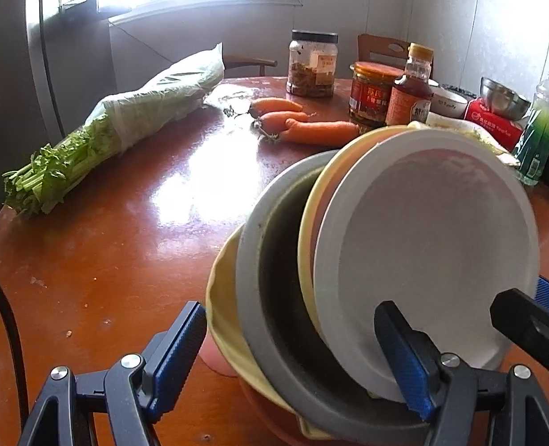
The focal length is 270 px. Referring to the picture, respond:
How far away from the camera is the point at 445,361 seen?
0.06m

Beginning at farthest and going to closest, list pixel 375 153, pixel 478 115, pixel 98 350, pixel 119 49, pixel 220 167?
pixel 119 49 > pixel 478 115 > pixel 220 167 > pixel 98 350 > pixel 375 153

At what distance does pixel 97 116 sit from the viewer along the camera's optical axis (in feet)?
0.88

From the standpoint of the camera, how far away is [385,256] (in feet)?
0.36

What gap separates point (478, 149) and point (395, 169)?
0.04m

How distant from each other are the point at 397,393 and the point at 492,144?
487 mm

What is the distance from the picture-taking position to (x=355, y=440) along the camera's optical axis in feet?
0.23

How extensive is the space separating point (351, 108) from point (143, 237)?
0.38 m

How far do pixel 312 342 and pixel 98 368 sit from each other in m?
0.14

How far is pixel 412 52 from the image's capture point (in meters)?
0.28

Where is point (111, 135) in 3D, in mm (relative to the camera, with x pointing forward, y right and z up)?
(281, -202, 108)

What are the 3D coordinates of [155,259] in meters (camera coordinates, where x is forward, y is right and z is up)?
(0.199, -0.094, -0.028)

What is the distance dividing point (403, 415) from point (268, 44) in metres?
1.42

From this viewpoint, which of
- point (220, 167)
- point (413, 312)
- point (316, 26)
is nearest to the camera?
point (413, 312)

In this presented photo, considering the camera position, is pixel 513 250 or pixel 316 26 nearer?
pixel 513 250

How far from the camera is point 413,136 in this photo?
8.9cm

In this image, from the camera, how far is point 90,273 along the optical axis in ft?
0.60

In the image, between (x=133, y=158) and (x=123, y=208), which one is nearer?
(x=123, y=208)

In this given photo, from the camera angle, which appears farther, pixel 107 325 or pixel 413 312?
pixel 107 325

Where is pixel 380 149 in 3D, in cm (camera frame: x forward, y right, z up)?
(8.8, 3.7, 2.6)

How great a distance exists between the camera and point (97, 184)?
0.28 m

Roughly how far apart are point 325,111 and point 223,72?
20.5cm

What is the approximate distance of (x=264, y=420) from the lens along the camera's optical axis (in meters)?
0.10
